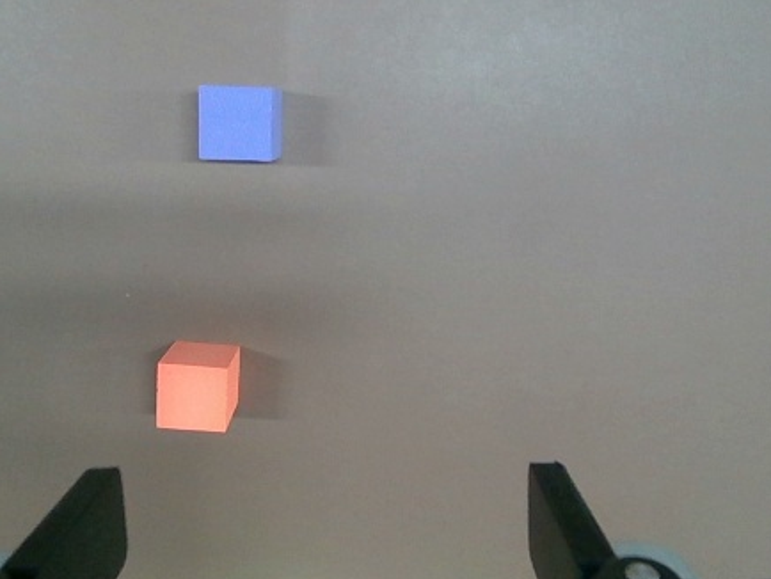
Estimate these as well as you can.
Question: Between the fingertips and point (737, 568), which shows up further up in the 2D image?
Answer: The fingertips are further up in the 2D image.

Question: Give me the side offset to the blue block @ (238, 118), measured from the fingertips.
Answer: Estimate: 9.3 centimeters left.

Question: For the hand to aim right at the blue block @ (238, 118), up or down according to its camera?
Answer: Move the hand up.

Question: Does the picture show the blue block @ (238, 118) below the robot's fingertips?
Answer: No.

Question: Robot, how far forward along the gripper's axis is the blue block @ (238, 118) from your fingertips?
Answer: Approximately 40.9 centimeters.

